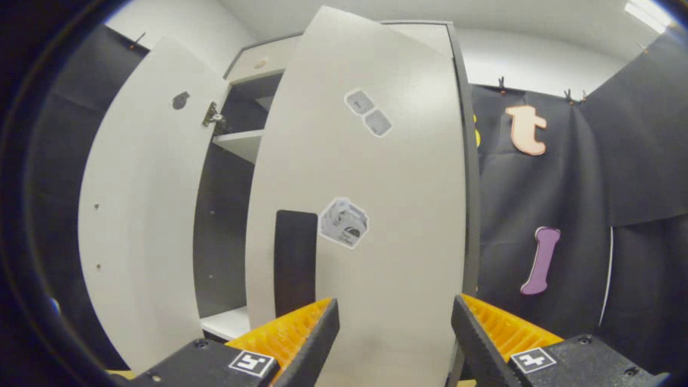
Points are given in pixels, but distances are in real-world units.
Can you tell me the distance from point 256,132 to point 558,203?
0.896 meters

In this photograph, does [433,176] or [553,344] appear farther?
[433,176]

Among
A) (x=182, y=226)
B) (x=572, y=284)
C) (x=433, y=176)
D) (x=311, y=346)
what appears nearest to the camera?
(x=311, y=346)

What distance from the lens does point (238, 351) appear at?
0.073m

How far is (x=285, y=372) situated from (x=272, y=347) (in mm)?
22

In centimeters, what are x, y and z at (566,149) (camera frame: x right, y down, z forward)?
(78.9, -20.6, 59.1)

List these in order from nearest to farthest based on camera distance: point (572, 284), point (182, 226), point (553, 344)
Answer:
1. point (553, 344)
2. point (182, 226)
3. point (572, 284)

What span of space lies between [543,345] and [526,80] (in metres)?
1.168

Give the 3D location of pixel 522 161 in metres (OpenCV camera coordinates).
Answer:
(0.597, -0.137, 0.657)

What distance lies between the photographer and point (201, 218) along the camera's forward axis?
0.415 m

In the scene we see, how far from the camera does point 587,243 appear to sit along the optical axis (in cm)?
49.0

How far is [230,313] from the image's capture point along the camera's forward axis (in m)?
0.467

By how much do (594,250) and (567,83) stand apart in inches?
33.82

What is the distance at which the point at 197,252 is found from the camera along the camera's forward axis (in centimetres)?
40.0

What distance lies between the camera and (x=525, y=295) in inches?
22.02

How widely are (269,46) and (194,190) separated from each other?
37.0 cm

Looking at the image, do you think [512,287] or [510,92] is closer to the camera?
[512,287]

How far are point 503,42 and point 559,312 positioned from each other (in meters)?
1.444

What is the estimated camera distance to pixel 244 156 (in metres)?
0.524

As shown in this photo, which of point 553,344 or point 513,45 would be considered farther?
point 513,45

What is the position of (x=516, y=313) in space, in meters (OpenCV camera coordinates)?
(0.555, 0.457, 0.557)

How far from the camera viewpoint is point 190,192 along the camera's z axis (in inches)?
14.93

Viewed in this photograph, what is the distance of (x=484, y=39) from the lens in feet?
2.833
